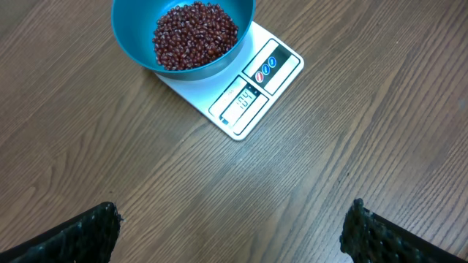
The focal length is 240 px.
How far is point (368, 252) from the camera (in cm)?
8.1
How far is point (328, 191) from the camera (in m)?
0.313
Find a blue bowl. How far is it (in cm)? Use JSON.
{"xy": [137, 14], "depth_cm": 30.6}
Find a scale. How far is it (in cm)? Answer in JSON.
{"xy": [232, 96], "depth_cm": 32.8}
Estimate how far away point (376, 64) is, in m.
0.343
